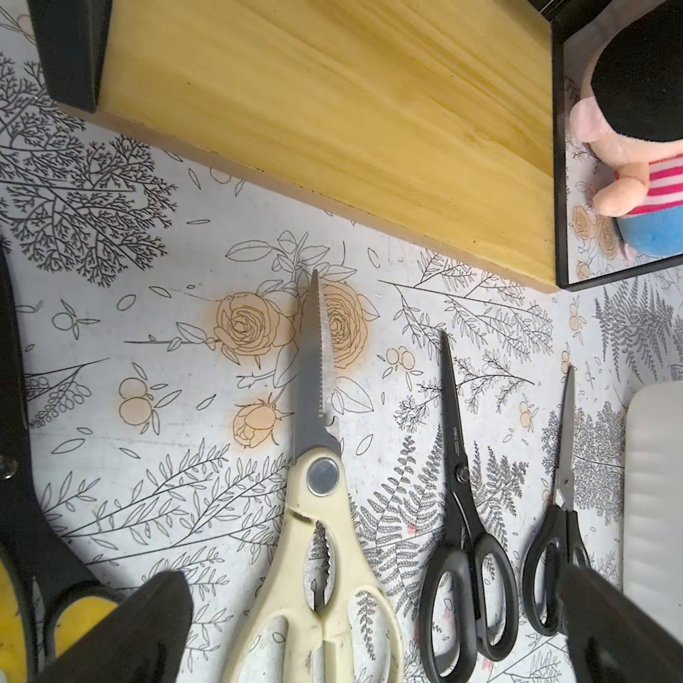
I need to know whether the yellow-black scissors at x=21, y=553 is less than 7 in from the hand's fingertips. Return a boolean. True
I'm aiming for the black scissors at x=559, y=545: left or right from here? For the black scissors at x=559, y=545, it's right.
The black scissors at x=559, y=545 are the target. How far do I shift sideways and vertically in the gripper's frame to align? It's 5.1 in right and 5.4 in down.
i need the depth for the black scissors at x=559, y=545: Close to 10.5 in.
